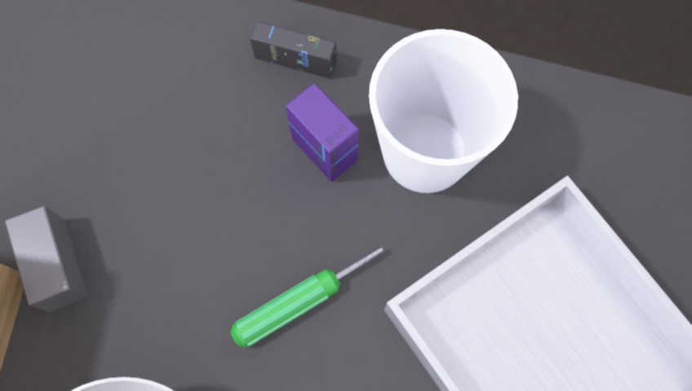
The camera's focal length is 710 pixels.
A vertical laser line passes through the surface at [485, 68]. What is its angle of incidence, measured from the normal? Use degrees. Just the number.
82

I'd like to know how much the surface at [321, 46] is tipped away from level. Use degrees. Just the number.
0

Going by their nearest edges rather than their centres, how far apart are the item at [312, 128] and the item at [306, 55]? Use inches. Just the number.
1.1

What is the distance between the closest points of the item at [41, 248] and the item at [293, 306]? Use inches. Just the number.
3.4

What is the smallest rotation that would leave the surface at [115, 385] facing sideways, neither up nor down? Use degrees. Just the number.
20

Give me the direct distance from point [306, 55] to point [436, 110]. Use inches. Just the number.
3.4

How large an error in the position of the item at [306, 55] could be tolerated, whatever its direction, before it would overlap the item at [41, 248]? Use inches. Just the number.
6.0

